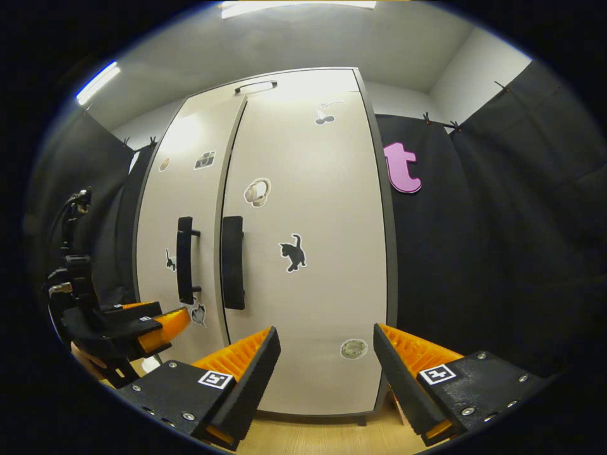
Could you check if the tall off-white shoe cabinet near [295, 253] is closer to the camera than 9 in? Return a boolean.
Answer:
false
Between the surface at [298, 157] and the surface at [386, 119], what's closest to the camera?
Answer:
surface at [298, 157]
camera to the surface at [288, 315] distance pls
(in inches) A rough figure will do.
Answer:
11
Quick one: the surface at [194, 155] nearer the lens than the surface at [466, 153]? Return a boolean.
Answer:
true
